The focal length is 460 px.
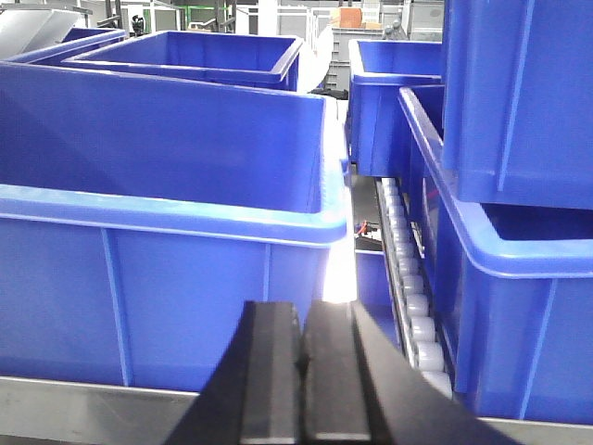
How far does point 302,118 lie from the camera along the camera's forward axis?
0.557m

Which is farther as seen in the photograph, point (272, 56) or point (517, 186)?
point (272, 56)

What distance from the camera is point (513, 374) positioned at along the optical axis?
317 millimetres

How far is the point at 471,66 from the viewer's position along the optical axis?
300mm

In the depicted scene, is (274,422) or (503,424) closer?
(274,422)

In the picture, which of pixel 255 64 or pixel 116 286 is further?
pixel 255 64

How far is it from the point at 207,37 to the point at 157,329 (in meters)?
0.880

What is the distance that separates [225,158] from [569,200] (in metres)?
0.386

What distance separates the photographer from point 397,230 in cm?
62.4

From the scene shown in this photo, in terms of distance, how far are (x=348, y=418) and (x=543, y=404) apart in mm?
316

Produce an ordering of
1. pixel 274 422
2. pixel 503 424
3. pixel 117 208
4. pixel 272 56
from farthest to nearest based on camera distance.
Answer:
pixel 272 56, pixel 503 424, pixel 117 208, pixel 274 422

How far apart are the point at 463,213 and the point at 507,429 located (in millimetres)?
169

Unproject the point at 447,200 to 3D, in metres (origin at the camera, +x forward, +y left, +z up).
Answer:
(0.353, -0.117, 0.005)

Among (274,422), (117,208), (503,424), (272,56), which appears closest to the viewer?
(274,422)

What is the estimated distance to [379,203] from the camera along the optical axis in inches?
28.84

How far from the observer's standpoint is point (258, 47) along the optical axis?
1.049m

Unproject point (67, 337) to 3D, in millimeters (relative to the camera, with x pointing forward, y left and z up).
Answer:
(331, 163, -94)

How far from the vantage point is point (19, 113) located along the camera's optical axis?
22.69 inches

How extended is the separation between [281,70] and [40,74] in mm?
325

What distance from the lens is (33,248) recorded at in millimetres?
288

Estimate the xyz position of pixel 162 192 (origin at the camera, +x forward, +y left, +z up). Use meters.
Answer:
(0.605, 0.174, 0.019)

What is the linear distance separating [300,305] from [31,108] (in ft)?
1.509

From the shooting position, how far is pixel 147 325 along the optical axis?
1.034 feet
